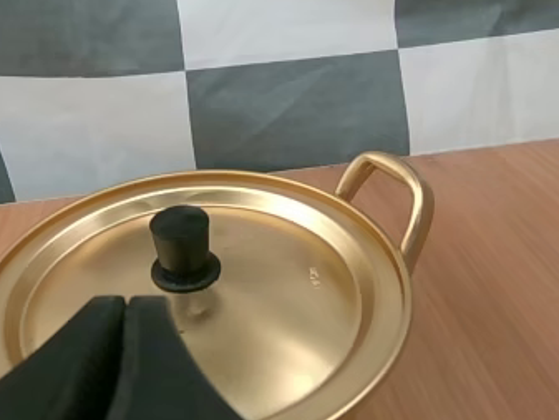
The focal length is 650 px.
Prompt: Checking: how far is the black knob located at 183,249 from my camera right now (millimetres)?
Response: Somewhere near 239 millimetres.

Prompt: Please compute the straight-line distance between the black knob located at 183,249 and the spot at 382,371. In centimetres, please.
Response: My estimate is 8.0 centimetres.

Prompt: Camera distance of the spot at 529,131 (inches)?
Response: The camera is 19.6 inches from the spot at 529,131.

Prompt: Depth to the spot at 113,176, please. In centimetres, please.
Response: It's about 48.1 centimetres away.

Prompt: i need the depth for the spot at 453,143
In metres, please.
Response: 0.490 metres from the camera.

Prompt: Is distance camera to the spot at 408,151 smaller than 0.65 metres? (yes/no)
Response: yes

